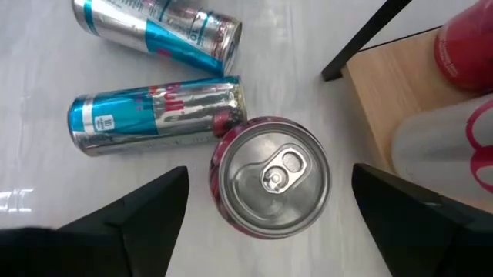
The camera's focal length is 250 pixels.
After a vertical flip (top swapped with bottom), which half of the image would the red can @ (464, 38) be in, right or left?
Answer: right
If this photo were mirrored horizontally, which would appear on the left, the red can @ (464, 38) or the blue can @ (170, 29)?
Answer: the red can
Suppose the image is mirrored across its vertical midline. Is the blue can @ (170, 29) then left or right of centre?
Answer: right
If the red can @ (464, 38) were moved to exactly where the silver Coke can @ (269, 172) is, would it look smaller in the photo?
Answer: no
